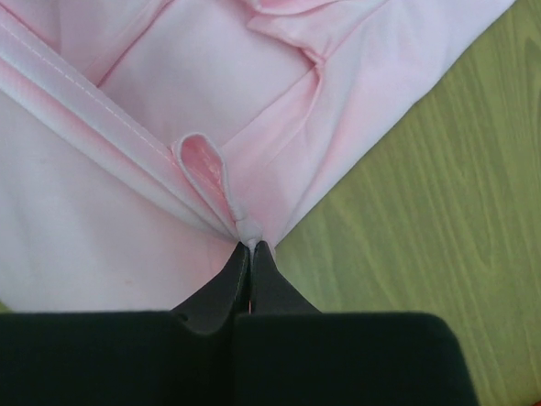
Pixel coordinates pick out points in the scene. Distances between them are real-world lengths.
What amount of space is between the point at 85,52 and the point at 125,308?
143 millimetres

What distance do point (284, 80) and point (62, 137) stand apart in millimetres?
125

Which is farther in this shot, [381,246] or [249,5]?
[381,246]

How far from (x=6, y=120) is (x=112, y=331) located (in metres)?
0.198

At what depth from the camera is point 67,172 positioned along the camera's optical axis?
18.8 centimetres

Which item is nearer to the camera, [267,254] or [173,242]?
[267,254]

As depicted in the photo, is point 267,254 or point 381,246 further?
point 381,246

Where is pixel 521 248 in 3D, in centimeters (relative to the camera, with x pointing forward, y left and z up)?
(25.3, -17.7, -3.2)

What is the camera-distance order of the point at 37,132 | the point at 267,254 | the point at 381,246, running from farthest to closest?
the point at 381,246
the point at 37,132
the point at 267,254

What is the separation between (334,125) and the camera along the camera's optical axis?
0.210 metres

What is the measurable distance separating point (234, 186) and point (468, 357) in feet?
0.670

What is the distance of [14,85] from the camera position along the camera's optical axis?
0.177 meters

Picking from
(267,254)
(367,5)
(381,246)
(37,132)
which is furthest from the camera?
(381,246)

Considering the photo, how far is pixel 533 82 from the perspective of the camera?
24.5 cm

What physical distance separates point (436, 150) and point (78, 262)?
229mm

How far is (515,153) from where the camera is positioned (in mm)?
246

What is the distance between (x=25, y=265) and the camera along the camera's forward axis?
192 millimetres

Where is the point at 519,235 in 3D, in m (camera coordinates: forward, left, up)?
(0.252, -0.175, -0.023)

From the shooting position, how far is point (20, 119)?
181mm

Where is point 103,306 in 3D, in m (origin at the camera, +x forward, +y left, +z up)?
(0.202, 0.095, -0.059)

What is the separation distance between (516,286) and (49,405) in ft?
0.982

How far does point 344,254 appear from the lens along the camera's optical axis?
231mm

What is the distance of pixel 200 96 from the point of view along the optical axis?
20.5 cm
